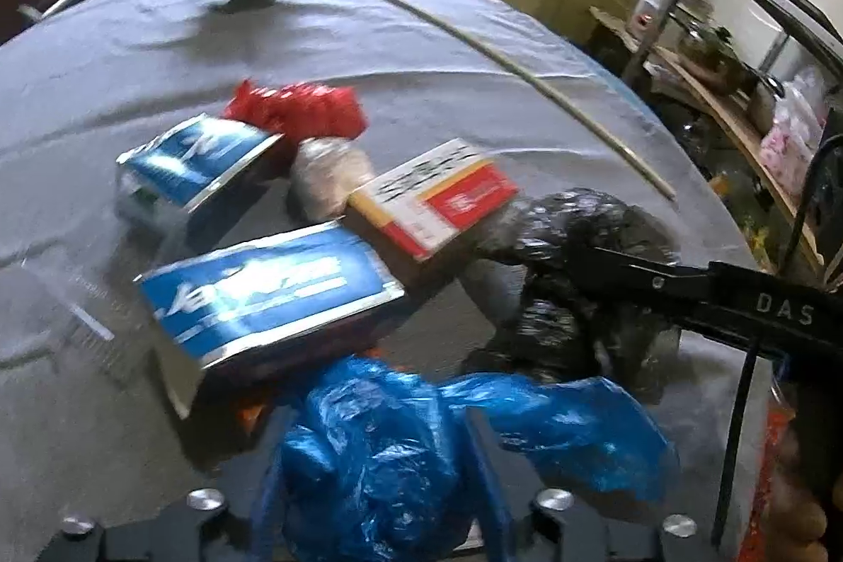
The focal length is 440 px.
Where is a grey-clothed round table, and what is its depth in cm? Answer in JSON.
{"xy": [20, 189], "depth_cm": 21.5}
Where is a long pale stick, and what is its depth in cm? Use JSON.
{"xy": [517, 68], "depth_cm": 37.4}
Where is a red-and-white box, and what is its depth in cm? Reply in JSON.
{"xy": [436, 198], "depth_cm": 19.5}
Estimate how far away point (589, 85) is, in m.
0.395
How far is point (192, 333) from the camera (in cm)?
12.5
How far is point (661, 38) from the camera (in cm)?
70.5
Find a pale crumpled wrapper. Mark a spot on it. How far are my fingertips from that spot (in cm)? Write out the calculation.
Where the fingertips would meet: pixel (373, 419), depth ≈ 13.1 cm
Pale crumpled wrapper: pixel (329, 173), depth ≈ 20.7 cm
Ahead = object depth - fingertip depth = 20.7 - 13.1 = 7.6 cm
Right of the fingertips ≈ -2.2 cm
Down from the fingertips ≈ -10.0 cm
Distance = sqrt(ahead^2 + right^2 + down^2) = sqrt(7.6^2 + (-2.2)^2 + (-10.0)^2) = 12.8 cm
